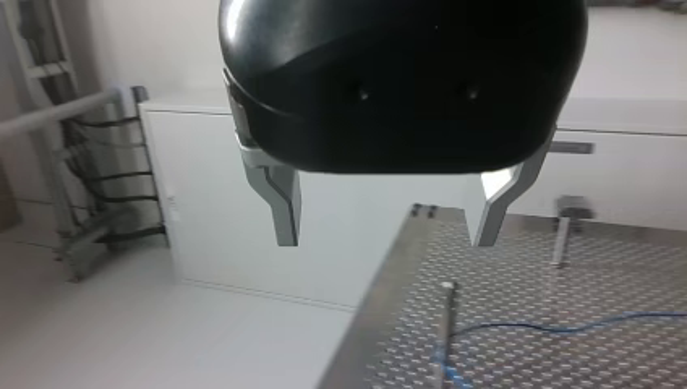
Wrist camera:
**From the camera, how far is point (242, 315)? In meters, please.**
1.70 m

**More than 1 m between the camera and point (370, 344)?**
no

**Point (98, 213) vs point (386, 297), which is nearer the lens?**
point (386, 297)

